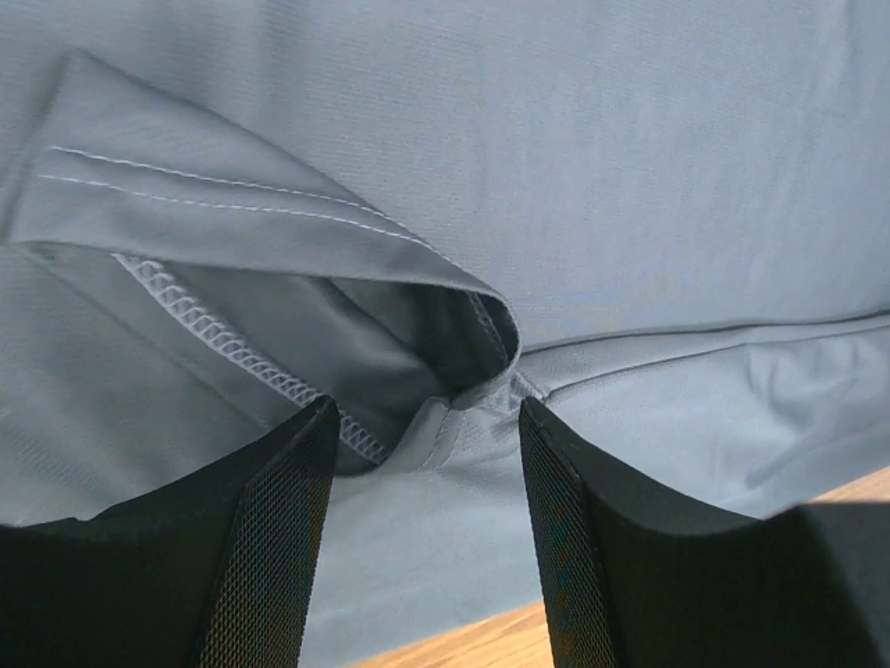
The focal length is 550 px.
Operator: How far would the fingers have to move in a straight line to touch the grey cloth at column 659, row 177, in cm?
Robot: 11.8
